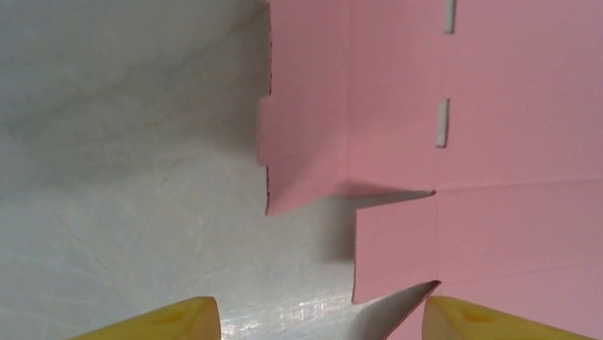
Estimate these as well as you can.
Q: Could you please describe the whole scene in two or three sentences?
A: A pink, flat-cut piece with folds, flaps and two narrow slots lies on a pale grey, faintly veined surface. Two yellow gripper fingers reach in from the bottom corners of the view. Light reflects off the surface near the bottom.
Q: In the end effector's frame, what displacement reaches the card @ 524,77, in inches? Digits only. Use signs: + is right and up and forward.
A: [+3.5, +1.3, +4.0]
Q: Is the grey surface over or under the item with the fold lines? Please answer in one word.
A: Under
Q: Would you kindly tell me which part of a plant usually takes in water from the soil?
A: The roots
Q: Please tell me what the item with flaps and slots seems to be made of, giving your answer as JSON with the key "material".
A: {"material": "cardboard"}
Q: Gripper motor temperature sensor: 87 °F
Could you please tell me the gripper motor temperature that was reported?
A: The gripper motor temperature was reported as 87 °F.
